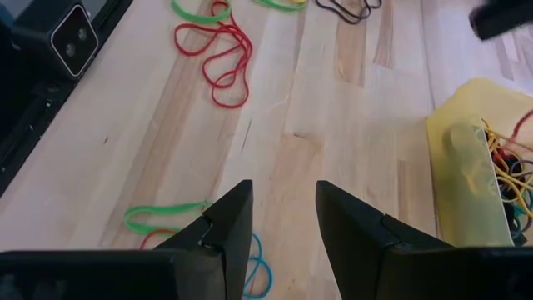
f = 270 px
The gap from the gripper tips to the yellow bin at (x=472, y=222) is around 8.8 inches.
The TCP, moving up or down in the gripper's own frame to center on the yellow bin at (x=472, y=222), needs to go 3.6 inches down.
